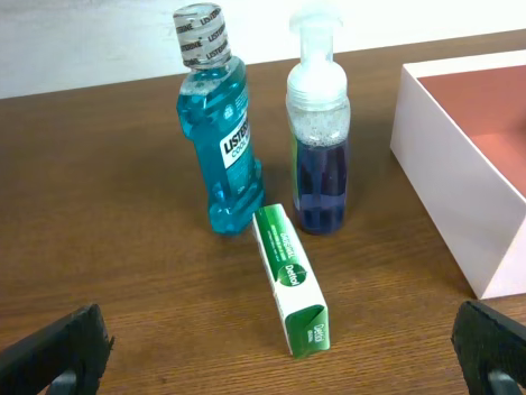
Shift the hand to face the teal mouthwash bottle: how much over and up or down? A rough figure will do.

left by 5 centimeters, then up by 2 centimeters

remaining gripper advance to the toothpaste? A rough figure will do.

10 centimeters

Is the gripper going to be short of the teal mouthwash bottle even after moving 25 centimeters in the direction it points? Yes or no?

no

